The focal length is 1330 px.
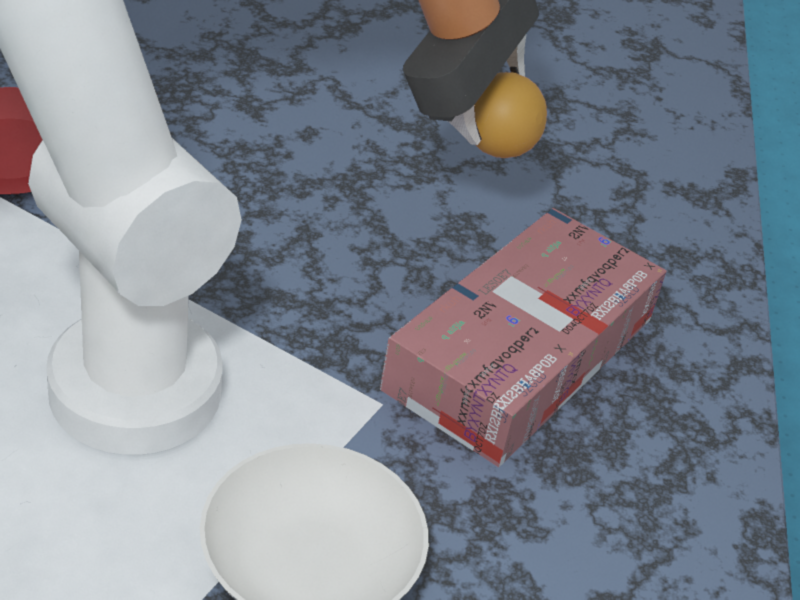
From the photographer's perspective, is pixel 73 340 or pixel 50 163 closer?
pixel 50 163

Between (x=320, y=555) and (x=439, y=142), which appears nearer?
(x=320, y=555)

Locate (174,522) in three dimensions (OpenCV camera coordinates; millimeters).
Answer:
(-149, 147, 880)

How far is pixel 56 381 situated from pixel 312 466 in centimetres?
18.5

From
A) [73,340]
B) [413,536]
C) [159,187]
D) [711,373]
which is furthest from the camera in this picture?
[711,373]

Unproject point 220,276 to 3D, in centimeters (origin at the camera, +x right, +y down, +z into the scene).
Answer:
(-14.4, -1.9, 106.7)

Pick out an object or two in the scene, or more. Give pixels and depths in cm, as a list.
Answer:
- bowl (313, 527): 88.6 cm

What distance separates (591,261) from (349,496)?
291mm

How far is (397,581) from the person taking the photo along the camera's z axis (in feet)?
2.774

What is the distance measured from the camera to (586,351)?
98.6cm

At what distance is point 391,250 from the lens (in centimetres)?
112.0

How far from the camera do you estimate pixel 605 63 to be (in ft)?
4.572

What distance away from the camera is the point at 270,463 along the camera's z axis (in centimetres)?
89.3

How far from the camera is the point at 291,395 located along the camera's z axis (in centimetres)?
97.9

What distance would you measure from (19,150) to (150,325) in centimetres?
35.4

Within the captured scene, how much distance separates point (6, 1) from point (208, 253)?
0.732ft

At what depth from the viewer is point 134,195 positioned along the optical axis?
0.787 metres

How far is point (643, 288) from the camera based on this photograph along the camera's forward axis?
1.037m
